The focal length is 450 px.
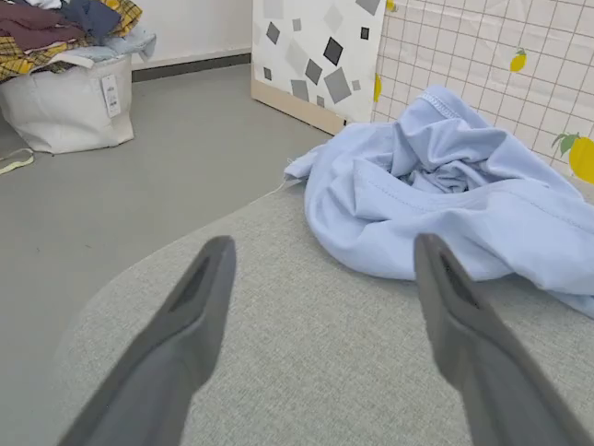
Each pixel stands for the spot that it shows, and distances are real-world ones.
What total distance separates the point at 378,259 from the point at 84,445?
259mm

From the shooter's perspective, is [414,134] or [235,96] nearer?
[414,134]

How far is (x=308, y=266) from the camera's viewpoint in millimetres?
332

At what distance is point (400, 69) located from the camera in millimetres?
1101

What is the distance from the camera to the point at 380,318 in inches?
11.47

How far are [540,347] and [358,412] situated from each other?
4.72 inches

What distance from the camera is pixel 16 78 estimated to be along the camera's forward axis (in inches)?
41.93

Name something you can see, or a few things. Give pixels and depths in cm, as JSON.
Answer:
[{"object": "garment", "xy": [466, 207], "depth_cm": 28.3}]

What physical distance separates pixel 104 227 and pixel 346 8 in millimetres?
786

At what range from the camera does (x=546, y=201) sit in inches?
10.63

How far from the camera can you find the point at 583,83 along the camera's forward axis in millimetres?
822

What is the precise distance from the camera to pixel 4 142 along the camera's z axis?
4.079 ft

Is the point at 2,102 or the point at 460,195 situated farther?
the point at 2,102

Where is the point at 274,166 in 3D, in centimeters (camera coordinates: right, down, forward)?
(-6.0, -15.3, 120.7)

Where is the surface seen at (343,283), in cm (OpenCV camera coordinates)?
(3.2, 4.2, 31.9)

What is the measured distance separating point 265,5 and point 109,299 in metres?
1.24

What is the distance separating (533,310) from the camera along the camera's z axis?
29.4 cm

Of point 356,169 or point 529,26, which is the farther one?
point 529,26
